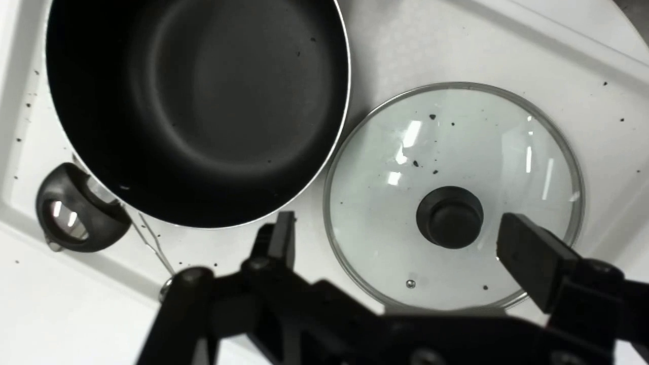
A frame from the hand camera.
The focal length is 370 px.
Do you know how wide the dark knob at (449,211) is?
~0.059 m.
